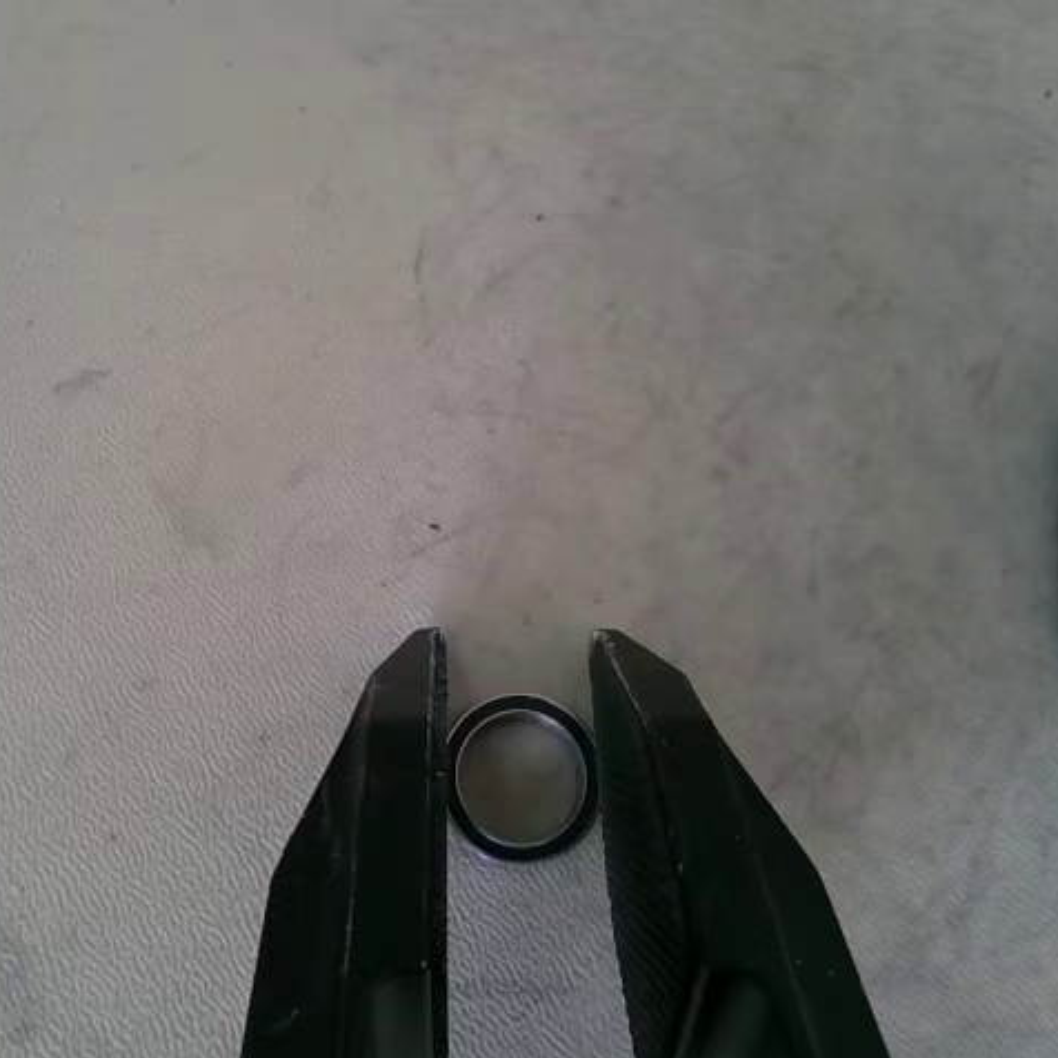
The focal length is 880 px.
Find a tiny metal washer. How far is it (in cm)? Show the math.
Pixel: (518, 750)
Edge pixels: (523, 694), (523, 861)
Size in pixels = 861 − 694 = 167 px
Real size ≈ 1.8 cm
Distance = focal length × real size / size in pixels = 880 × 1.8 / 167 = 9.5 cm
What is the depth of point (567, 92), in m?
0.14
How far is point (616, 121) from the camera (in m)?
0.14
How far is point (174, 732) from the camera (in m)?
0.10
